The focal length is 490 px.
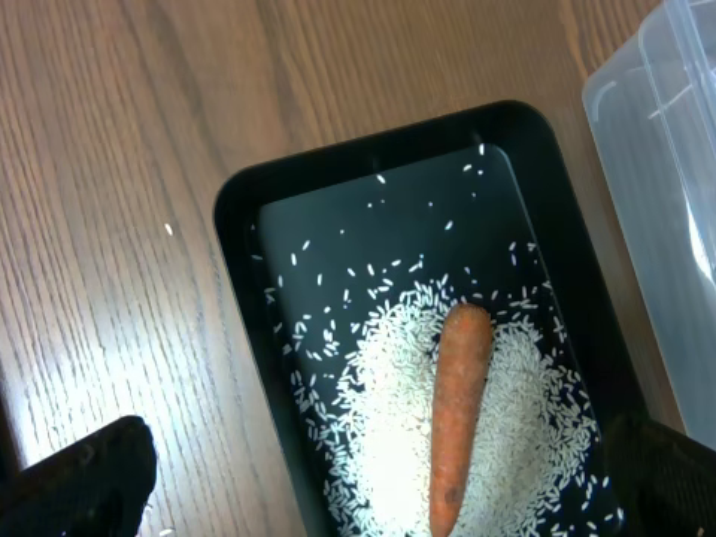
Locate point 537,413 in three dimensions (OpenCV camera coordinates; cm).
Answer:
(10.6, 8.6, 28.2)

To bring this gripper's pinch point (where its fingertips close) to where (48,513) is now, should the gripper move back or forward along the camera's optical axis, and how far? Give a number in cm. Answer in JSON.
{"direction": "back", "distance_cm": 2.7}

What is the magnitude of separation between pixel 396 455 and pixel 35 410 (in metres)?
0.196

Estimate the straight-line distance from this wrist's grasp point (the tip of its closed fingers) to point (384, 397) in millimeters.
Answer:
184

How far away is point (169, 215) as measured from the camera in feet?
0.910

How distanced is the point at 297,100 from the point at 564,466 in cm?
26.9

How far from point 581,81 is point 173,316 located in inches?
11.35

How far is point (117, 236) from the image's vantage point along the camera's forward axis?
0.274m

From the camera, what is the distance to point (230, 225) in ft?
0.860

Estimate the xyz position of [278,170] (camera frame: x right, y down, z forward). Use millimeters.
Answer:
(-41, -51, 253)

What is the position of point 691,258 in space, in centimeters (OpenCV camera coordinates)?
(17.2, -0.5, 24.2)

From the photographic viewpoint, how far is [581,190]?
298mm

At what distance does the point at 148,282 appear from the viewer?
27.3 centimetres

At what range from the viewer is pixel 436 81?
297 mm

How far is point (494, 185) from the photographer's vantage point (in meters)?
0.293

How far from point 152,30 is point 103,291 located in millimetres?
154

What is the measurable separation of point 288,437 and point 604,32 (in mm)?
321

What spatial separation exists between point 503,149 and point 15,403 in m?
0.307

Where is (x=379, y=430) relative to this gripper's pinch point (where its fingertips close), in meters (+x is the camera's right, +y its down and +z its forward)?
(0.010, 0.057, 0.178)

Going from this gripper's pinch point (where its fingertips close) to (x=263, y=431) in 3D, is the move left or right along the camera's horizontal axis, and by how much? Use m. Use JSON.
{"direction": "left", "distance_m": 0.055}

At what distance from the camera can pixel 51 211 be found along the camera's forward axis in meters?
0.272

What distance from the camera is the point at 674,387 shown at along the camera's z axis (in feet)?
0.947
